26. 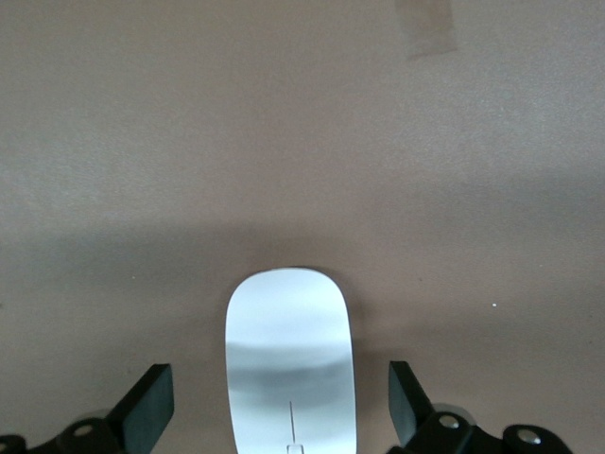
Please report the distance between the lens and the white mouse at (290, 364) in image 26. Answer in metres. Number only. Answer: 0.171
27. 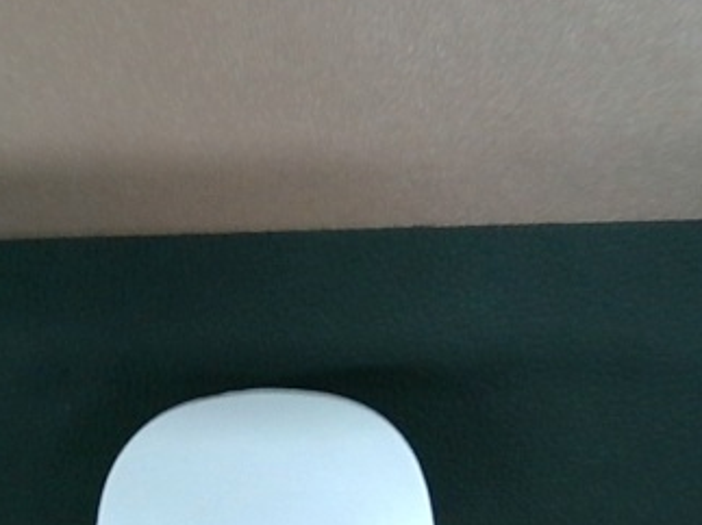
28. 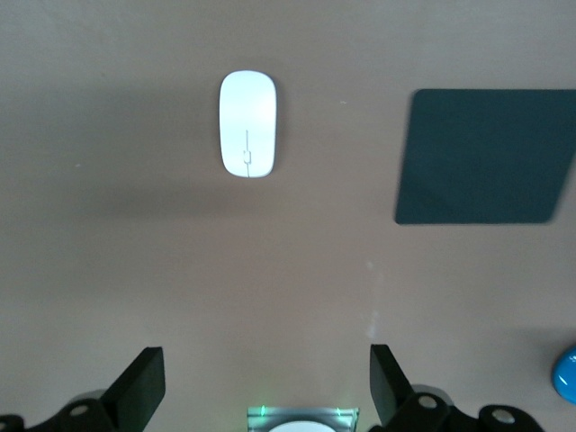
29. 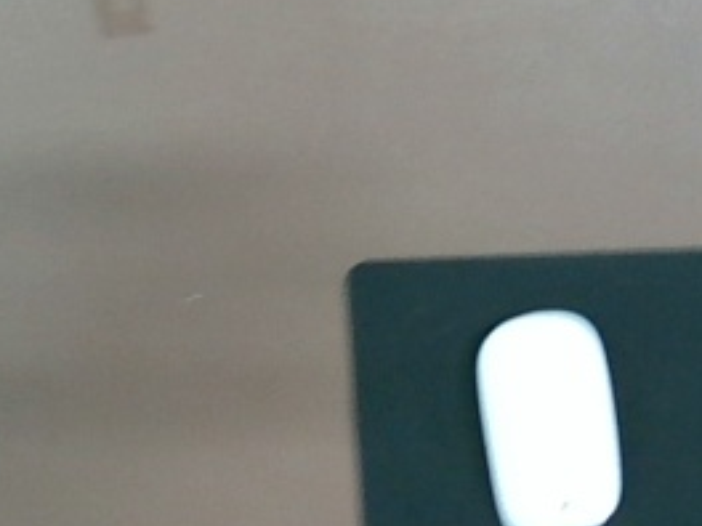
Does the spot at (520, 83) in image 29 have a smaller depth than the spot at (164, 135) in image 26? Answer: no
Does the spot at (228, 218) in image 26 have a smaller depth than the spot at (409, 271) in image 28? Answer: yes
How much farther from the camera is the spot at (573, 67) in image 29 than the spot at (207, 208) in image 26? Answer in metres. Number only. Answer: 0.284
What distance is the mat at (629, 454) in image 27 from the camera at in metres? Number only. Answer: 0.177
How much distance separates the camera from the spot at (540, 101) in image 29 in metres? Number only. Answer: 0.464
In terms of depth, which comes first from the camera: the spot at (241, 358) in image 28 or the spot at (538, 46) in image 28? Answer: spot at (538, 46) in image 28
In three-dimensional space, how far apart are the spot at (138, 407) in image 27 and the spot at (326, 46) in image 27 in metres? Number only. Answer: 0.079
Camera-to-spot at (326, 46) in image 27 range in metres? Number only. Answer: 0.156
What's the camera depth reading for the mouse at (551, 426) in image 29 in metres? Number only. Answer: 0.487
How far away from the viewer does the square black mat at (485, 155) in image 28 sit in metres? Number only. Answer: 0.400
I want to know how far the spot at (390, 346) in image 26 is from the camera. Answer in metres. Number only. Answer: 0.180
